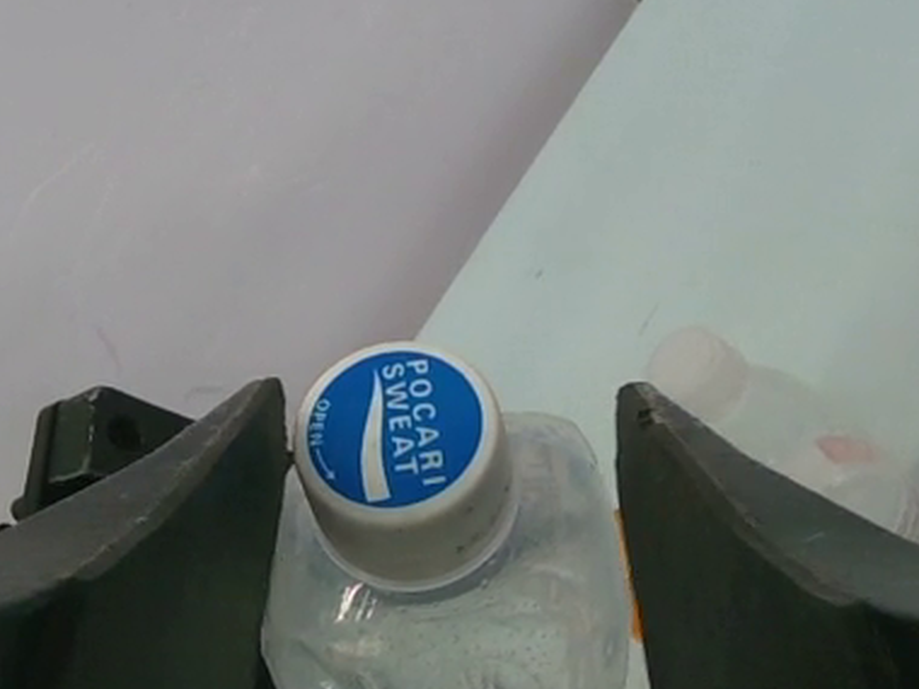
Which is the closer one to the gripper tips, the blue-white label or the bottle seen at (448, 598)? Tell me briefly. The closer one is the blue-white label.
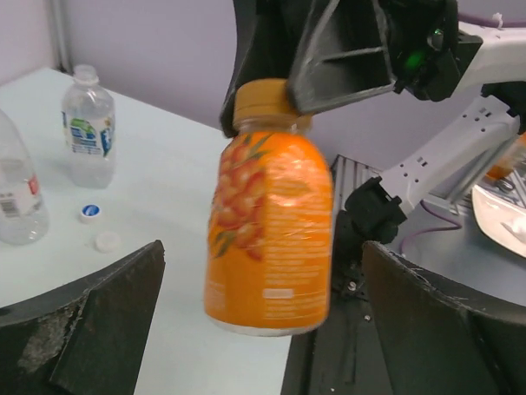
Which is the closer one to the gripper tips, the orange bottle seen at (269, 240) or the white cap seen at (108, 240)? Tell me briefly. The closer one is the orange bottle.
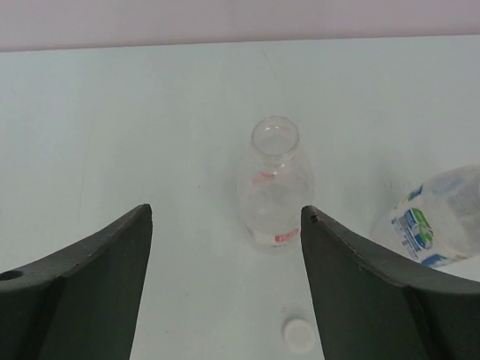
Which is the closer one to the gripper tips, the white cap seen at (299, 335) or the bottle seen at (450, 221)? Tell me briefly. The closer one is the bottle.
